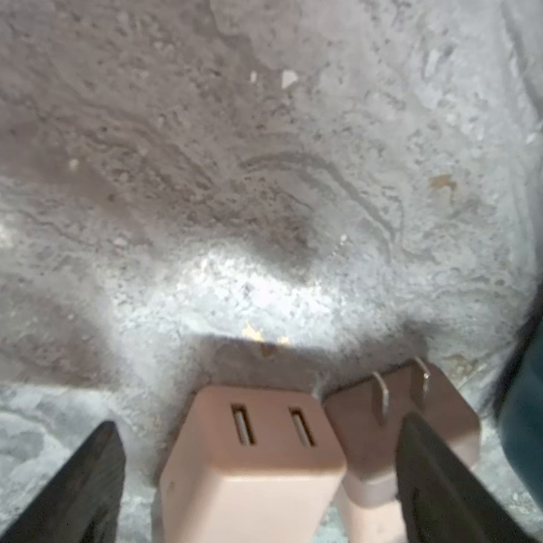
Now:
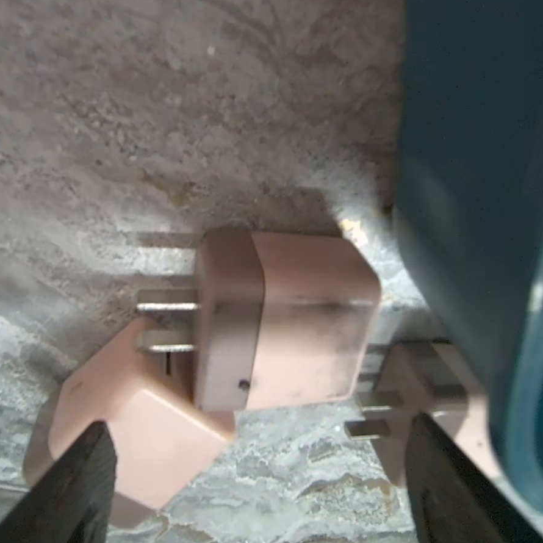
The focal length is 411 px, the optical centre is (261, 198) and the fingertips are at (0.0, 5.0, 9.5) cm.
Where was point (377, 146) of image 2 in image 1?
[437, 325]
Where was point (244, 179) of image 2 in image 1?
[328, 340]
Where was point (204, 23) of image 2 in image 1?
[347, 216]
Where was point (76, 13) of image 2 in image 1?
[247, 190]
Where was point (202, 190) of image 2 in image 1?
[291, 344]
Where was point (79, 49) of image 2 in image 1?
[237, 219]
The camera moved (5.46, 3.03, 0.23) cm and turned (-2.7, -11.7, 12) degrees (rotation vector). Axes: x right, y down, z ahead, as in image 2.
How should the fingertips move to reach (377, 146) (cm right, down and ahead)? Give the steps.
Match in image 1: (437, 325)
Lens distortion: small
Without the rotation = (437, 325) rotated by (2.7, 11.7, -12) degrees = (568, 266)
Parallax in x = 568 - 377 = 191 px
Pixels from centre = 568 - 261 = 307 px
Depth = (focal length * move right - pixels from centre * move ahead) / parallax = (411 * 5.46 - 307 * 0.23) / 191 = (2244.06 - 70.61) / 191 = 2173.45 / 191 = 11.4 cm
Right of the camera = (x - centre x) * depth / focal length = (377 - 261) * 11.4 / 411 = 3.2 cm
Down from the camera = (y - centre y) * depth / focal length = (146 - 198) * 11.4 / 411 = -1.4 cm
Offset = (right, down, depth) - fingertips = (3.2, -1.4, 11.4) - (0.0, 5.0, 9.5) = (3.2, -6.4, 1.9) cm
Between the fingers? no
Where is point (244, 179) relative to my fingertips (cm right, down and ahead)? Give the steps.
Match in image 1: (328, 340)
Lens distortion: small
Without the rotation = (328, 340) rotated by (2.7, 11.7, -12) degrees = (444, 300)
Parallax in x = 444 - 244 = 200 px
Pixels from centre = 444 - 261 = 183 px
Depth = (focal length * move right - pixels from centre * move ahead) / parallax = (411 * 5.46 - 183 * 0.23) / 200 = (2244.06 - 42.09) / 200 = 2201.97 / 200 = 11.0 cm
Right of the camera = (x - centre x) * depth / focal length = (244 - 261) * 11.0 / 411 = -0.5 cm
Down from the camera = (y - centre y) * depth / focal length = (179 - 198) * 11.0 / 411 = -0.5 cm
Offset = (right, down, depth) - fingertips = (-0.5, -0.5, 11.0) - (0.0, 5.0, 9.5) = (-0.5, -5.5, 1.5) cm
Between the fingers? no
